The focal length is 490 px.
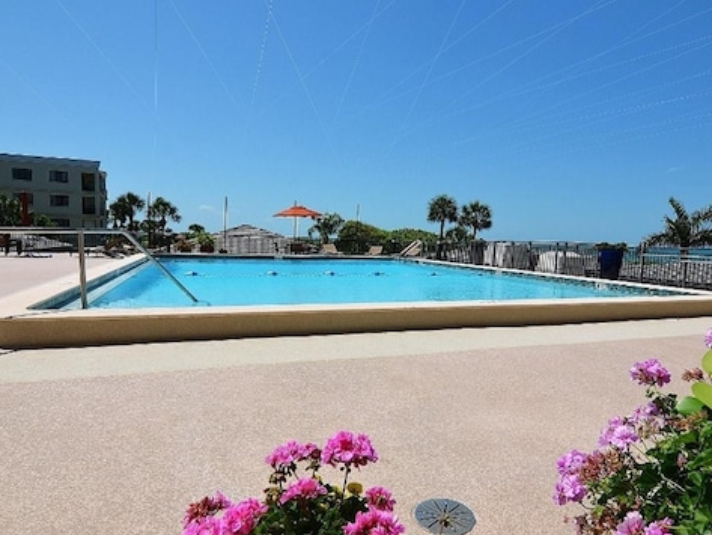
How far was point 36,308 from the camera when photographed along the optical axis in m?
5.31

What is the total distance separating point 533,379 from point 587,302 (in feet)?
10.2

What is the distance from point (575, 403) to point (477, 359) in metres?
1.26

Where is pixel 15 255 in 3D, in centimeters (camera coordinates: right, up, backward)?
(-1316, 44, -1990)

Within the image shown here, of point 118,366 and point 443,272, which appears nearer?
point 118,366

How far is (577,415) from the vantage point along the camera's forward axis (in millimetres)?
3150

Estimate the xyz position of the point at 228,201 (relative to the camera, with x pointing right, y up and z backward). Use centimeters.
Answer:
(-617, 320, -2426)

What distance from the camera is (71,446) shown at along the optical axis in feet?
8.86

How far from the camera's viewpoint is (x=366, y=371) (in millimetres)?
4109

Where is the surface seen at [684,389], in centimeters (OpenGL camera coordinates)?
(261, -97, -367)

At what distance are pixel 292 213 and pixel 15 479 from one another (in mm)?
19397

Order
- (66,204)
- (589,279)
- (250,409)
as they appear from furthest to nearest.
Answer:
(66,204)
(589,279)
(250,409)

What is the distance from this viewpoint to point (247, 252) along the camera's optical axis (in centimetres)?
2294

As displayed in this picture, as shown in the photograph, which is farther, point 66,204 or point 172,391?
point 66,204

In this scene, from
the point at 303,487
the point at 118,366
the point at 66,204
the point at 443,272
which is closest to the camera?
the point at 303,487

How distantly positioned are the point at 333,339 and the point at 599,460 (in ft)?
14.0

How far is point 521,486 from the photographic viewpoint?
2.28 meters

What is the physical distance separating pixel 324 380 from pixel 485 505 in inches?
75.8

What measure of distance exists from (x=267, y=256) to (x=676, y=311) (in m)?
15.2

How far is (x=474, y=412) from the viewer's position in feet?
10.6

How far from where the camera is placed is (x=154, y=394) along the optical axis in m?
3.53

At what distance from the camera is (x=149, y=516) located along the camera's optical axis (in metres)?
2.06

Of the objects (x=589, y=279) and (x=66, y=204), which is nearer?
(x=589, y=279)
